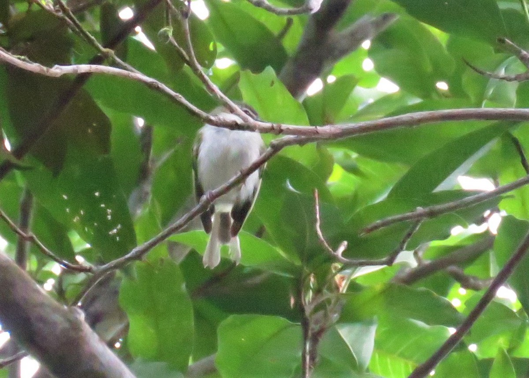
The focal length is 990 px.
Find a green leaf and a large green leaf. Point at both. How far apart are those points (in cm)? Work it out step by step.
Green leaf: pixel (406, 135), depth: about 53.8 cm
Large green leaf: pixel (447, 162), depth: about 49.4 cm
Gap in the image plane: about 2.1 cm
Depth gap = 53.8 - 49.4 = 4.4 cm
Straight-line distance = sqrt(gap in the image plane^2 + depth gap^2) = sqrt(2.1^2 + 4.4^2) = 4.9 cm
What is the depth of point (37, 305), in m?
0.422
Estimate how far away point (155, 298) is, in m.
0.485
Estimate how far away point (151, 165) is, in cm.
57.4
